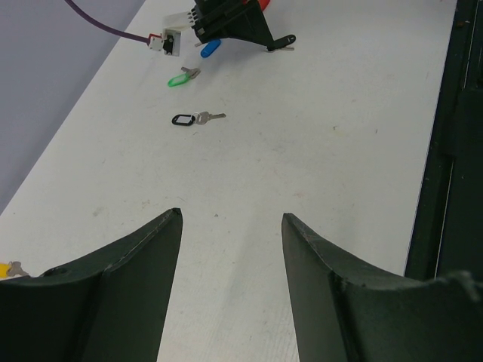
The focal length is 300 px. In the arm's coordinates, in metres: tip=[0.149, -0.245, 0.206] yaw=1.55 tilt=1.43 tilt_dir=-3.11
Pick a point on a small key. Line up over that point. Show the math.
Small key: pixel (205, 117)
Where the gripper would land: (307, 290)
Offset right in the picture ≈ -0.135 m
Offset up in the picture ≈ 0.277 m
Picture right, in the arm's axes = (cos(yaw), sin(yaw)) = (cos(1.55), sin(1.55)) = (0.021, 1.000)
Picture up, in the arm's axes = (-sin(yaw), cos(yaw)) = (-1.000, 0.021)
Move = offset right × picture right + offset up × picture up = -0.135 × (0.021, 1.000) + 0.277 × (-1.000, 0.021) = (-0.280, -0.129) m
Goal = tip + move = (0.149, -0.245) + (-0.280, -0.129) = (-0.131, -0.374) m
Length of the move = √((-0.280)² + (-0.129)²) = 0.308 m
Lined up already (within 0.02 m)? 0.308 ≥ 0.02, so no
